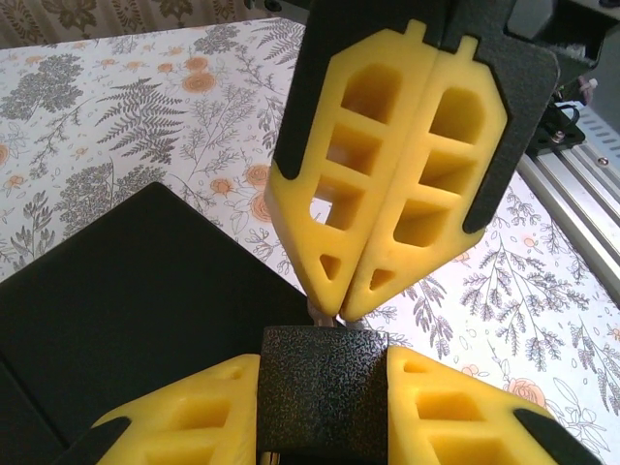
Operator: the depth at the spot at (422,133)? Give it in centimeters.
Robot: 7.9 centimeters
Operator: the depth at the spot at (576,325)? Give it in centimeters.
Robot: 29.6 centimeters
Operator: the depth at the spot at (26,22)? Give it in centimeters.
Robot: 53.3 centimeters
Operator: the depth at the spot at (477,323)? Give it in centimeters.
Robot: 29.6 centimeters
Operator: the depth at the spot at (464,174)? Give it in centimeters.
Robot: 8.4 centimeters
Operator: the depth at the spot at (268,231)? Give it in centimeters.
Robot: 34.3 centimeters
